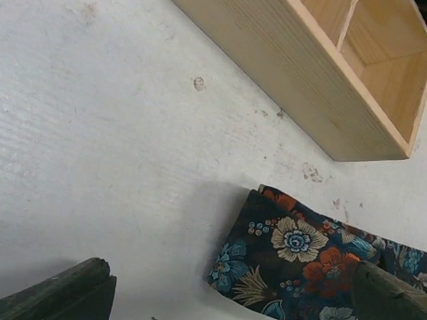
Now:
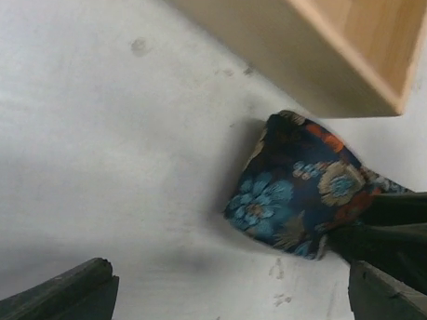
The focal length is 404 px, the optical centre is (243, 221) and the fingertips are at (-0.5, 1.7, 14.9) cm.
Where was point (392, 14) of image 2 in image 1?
[399, 78]
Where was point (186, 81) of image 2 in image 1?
[231, 115]
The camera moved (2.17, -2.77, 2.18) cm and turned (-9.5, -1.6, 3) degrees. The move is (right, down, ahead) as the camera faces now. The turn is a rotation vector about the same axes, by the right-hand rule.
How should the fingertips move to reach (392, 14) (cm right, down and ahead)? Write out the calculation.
Match in image 1: (399, 78)
Lens distortion: small
Without the rotation = (399, 78) rotated by (9.5, 1.6, -3) degrees = (415, -14)
Parallax in y = -14 − 14 = -28 px
Pixels from centre = -14 − 221 = -235 px
Depth = (focal length × move down − pixels from centre × move ahead) / parallax = (404 × (-2.77) − (-235) × 2.18) / (-28) = (-1119.08 − (-512.3)) / (-28) = -606.78 / (-28) = 21.7 cm
Right of the camera ≈ 8.1 cm
Down from the camera ≈ -11.3 cm
Offset = (right, down, depth) − fingertips = (8.1, -11.3, 21.7) − (-0.5, 1.7, 14.9) = (8.6, -13.0, 6.8) cm
Between the fingers? no
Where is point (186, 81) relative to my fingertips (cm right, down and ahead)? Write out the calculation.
Match in image 1: (231, 115)
Lens distortion: small
Without the rotation = (231, 115) rotated by (9.5, 1.6, -3) degrees = (234, 40)
Parallax in x = 234 − 186 = 48 px
Pixels from centre = 234 − 243 = -9 px
Depth = (focal length × move right − pixels from centre × move ahead) / parallax = (404 × 2.17 − (-9) × 2.18) / 48 = (876.68 − (-19.62)) / 48 = 896.3 / 48 = 18.7 cm
Right of the camera = (x − centre x) × depth / focal length = (186 − 243) × 18.7 / 404 = -2.6 cm
Down from the camera = (y − centre y) × depth / focal length = (81 − 221) × 18.7 / 404 = -6.5 cm
Offset = (right, down, depth) − fingertips = (-2.6, -6.5, 18.7) − (-0.5, 1.7, 14.9) = (-2.1, -8.2, 3.8) cm
Between the fingers? no
